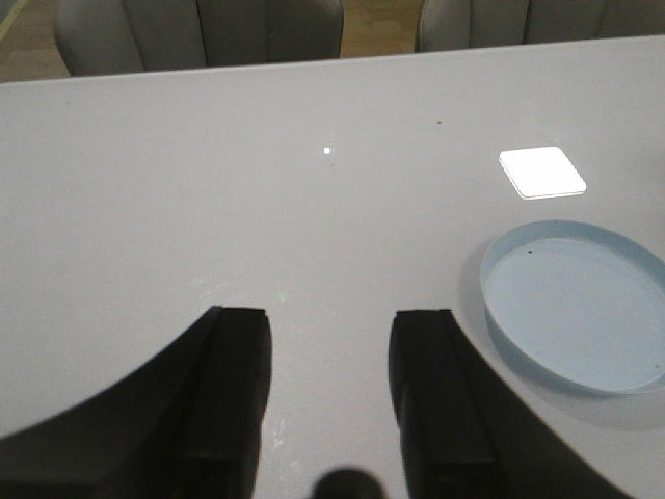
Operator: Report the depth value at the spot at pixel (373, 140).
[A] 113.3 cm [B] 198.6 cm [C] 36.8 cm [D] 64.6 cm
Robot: [D] 64.6 cm
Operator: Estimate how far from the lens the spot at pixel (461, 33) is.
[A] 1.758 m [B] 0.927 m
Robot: [B] 0.927 m
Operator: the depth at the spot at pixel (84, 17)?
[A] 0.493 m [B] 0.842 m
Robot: [B] 0.842 m
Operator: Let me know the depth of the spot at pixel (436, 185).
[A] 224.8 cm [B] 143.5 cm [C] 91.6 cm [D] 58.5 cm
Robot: [D] 58.5 cm
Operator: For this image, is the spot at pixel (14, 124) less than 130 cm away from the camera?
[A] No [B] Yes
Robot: [B] Yes
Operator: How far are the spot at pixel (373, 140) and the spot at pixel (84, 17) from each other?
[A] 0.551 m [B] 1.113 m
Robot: [A] 0.551 m
